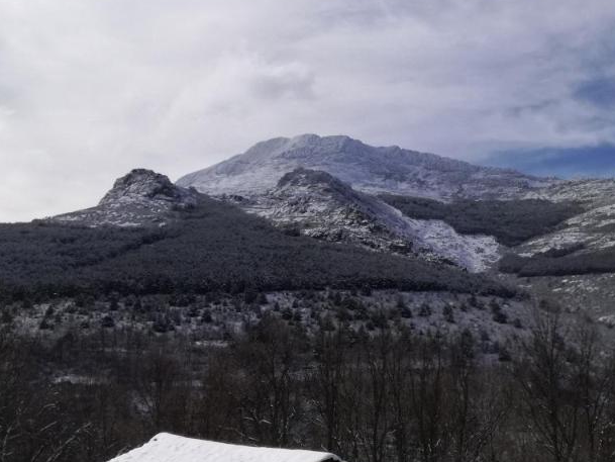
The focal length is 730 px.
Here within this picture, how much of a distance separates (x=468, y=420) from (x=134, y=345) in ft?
92.3

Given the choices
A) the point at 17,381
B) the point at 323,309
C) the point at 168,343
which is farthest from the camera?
the point at 323,309

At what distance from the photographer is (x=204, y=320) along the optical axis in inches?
2601

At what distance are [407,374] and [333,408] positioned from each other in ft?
16.7

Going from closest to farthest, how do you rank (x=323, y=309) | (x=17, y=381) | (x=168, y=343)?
(x=17, y=381) < (x=168, y=343) < (x=323, y=309)

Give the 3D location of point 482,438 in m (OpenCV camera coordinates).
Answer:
(9.27, 10.92, 38.39)

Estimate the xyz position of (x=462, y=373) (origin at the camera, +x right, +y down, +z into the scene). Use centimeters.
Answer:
(938, 859, 4377)

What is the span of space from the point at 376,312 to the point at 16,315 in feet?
98.4

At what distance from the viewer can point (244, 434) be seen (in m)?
42.2

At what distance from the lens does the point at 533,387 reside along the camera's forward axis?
1598 inches

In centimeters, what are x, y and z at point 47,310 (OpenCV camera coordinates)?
(-2148, 660, 6487)

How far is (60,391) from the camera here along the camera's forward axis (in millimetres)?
46874

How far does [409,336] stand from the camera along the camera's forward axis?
176ft

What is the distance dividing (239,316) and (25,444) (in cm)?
3202

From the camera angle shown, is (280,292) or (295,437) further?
(280,292)

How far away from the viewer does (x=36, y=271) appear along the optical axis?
78708 millimetres

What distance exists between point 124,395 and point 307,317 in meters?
22.1

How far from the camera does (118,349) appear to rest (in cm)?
5781

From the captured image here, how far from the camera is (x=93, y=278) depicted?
76.8 m

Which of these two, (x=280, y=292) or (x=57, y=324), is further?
(x=280, y=292)

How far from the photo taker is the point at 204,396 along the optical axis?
4533 cm

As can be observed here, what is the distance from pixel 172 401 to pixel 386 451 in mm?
13712

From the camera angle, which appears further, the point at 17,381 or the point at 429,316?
the point at 429,316
